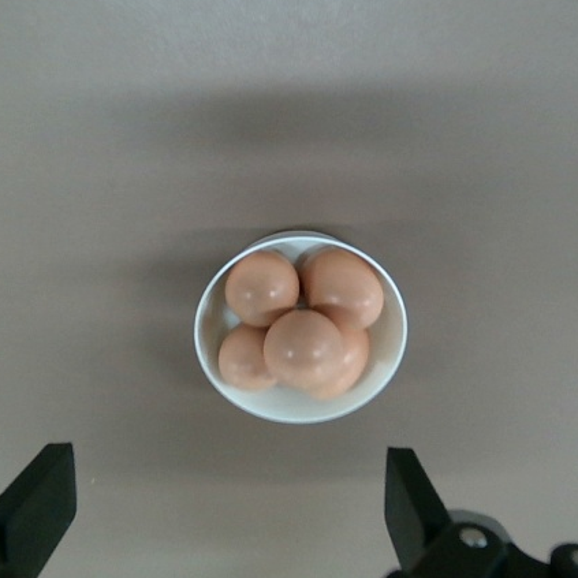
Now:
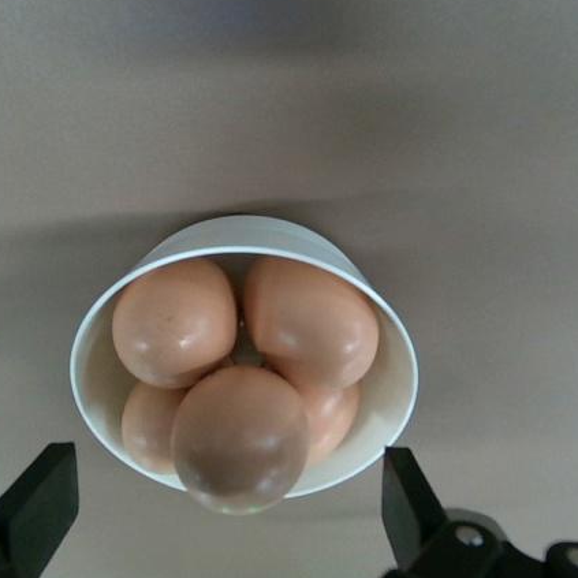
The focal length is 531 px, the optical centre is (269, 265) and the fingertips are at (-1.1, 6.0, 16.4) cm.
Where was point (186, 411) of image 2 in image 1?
[272, 333]
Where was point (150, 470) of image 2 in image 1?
[238, 388]
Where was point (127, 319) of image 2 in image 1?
[238, 280]
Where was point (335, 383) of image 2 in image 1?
[358, 323]
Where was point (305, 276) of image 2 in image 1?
[342, 260]
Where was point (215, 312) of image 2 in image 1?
[289, 279]
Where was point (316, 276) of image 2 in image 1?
[349, 259]
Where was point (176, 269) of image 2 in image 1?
[267, 253]
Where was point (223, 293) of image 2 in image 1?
[292, 271]
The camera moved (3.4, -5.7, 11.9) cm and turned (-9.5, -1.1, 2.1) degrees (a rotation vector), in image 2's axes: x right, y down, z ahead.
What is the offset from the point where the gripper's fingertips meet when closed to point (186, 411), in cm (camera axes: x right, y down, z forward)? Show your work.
Same point in image 1: (272, 333)
Lens distortion: small
With the camera's turn undone = (272, 333) rotated by (9.5, 1.1, -2.1) degrees = (283, 244)
Disparity in y = 244 - 411 = -167 px
Pixels from centre = 244 - 265 = -21 px
Depth = (focal length · move down - pixels from centre · move ahead) / disparity = (531 · (-5.7) - (-21) · 11.9) / (-167) = (-3026.7 - (-249.9)) / (-167) = -2776.8 / (-167) = 16.6 cm
Right of the camera = (x - centre x) · depth / focal length = (186 - 269) · 16.6 / 531 = -2.6 cm
Down from the camera = (y - centre y) · depth / focal length = (411 - 265) · 16.6 / 531 = 4.6 cm
From the fingertips = (right, down, depth) - fingertips = (-2.6, 4.6, 16.6) - (-1.1, 6.0, 16.4) = (-1.5, -1.4, 0.2) cm
Between the fingers? maybe
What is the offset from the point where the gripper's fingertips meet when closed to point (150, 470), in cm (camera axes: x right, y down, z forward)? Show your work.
Same point in image 1: (238, 388)
Lens distortion: small
With the camera's turn undone = (238, 388) rotated by (9.5, 1.1, -2.1) degrees = (252, 299)
Disparity in y = 299 - 470 = -171 px
Pixels from centre = 299 - 265 = 34 px
Depth = (focal length · move down - pixels from centre · move ahead) / disparity = (531 · (-5.7) - 34 · 11.9) / (-171) = (-3026.7 - 404.6) / (-171) = -3431.3 / (-171) = 20.1 cm
Right of the camera = (x - centre x) · depth / focal length = (150 - 269) · 20.1 / 531 = -4.5 cm
Down from the camera = (y - centre y) · depth / focal length = (470 - 265) · 20.1 / 531 = 7.8 cm
From the fingertips = (right, down, depth) - fingertips = (-4.5, 7.8, 20.1) - (-1.1, 6.0, 16.4) = (-3.4, 1.8, 3.7) cm
Between the fingers? no
